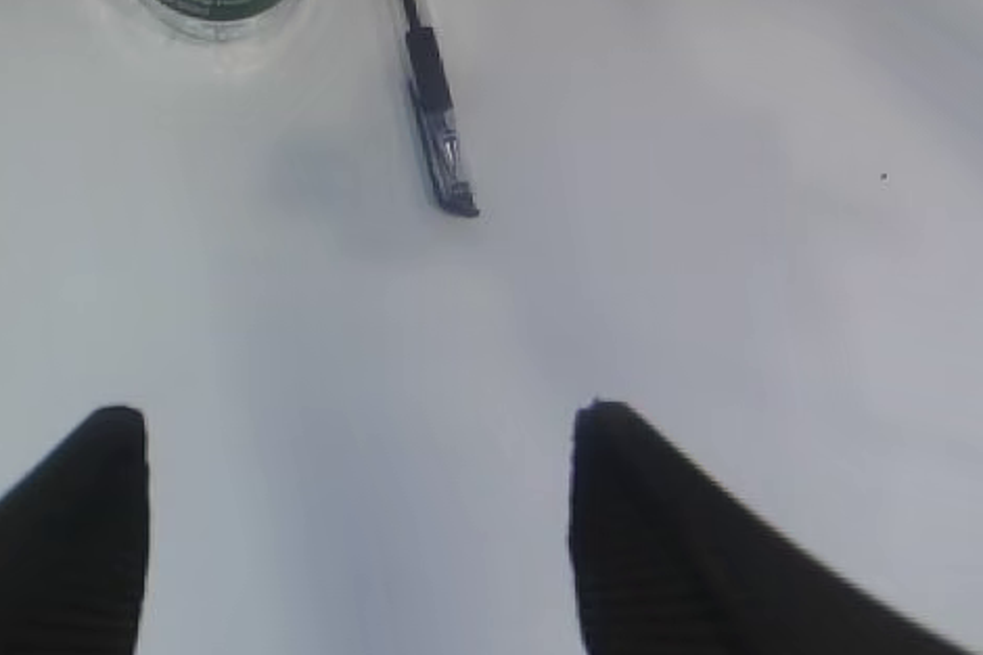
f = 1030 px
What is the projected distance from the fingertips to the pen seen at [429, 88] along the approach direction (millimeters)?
240

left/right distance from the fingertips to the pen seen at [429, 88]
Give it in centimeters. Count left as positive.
-2.5

